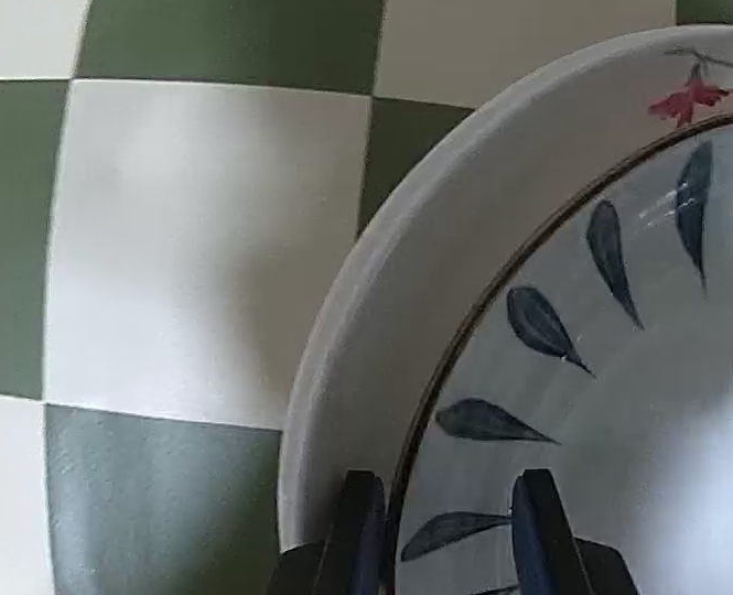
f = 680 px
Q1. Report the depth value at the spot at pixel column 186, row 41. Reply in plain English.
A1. The spot at pixel column 186, row 41 sits 15.1 centimeters from the camera.

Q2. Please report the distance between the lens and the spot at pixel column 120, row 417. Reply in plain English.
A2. The z-distance from the camera to the spot at pixel column 120, row 417 is 15.5 centimeters.

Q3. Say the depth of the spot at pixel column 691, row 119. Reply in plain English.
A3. Seen from the camera, the spot at pixel column 691, row 119 lies at a depth of 12.0 centimeters.

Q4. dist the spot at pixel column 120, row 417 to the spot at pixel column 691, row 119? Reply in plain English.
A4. The segment joining the spot at pixel column 120, row 417 and the spot at pixel column 691, row 119 has a length of 14.3 centimeters.

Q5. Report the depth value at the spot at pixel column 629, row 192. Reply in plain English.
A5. The camera is separated from the spot at pixel column 629, row 192 by 12.4 centimeters.

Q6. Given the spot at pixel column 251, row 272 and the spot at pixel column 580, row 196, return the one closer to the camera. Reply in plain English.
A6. In the depth comparison of the spot at pixel column 251, row 272 and the spot at pixel column 580, row 196, the closer one is the spot at pixel column 580, row 196.

